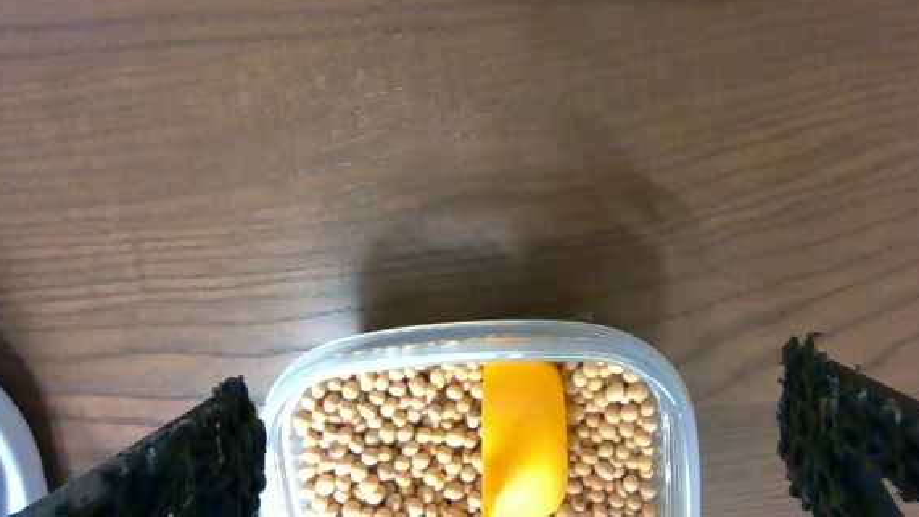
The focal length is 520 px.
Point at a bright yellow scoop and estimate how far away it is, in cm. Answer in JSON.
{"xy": [522, 427], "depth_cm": 18.5}
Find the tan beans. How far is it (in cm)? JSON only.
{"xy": [379, 437], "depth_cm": 20.0}
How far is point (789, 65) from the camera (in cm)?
23.4
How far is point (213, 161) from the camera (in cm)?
24.5
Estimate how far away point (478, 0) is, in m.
0.232
